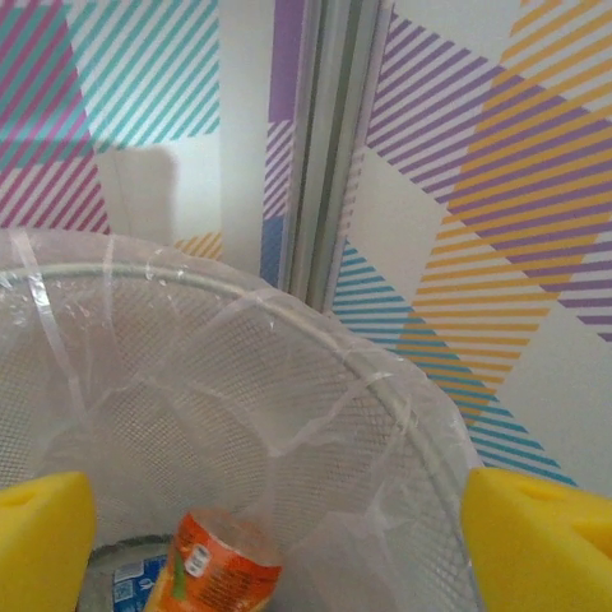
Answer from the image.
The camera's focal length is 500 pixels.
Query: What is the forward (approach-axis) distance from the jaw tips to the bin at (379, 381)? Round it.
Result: roughly 8 cm
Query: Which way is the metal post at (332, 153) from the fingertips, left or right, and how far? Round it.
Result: 4 cm to the right
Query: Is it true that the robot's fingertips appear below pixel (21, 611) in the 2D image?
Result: no
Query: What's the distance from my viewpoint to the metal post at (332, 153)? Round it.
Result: roughly 38 cm
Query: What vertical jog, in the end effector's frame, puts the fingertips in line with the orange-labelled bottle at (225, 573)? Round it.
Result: 16 cm down
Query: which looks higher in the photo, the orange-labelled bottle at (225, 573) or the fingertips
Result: the fingertips
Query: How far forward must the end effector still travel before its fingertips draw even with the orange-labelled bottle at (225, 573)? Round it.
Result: roughly 10 cm
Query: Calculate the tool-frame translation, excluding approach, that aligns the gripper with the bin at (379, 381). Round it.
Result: 4 cm to the right and 3 cm down
